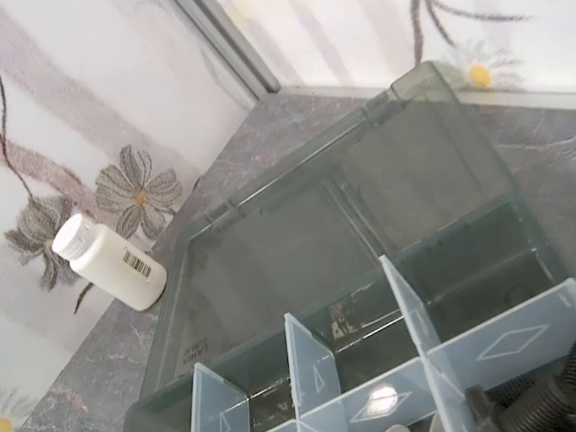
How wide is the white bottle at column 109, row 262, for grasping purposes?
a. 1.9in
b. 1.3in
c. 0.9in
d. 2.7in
a.
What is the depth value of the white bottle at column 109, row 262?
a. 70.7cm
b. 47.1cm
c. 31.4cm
b.
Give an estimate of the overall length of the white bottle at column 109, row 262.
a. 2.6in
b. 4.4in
b.
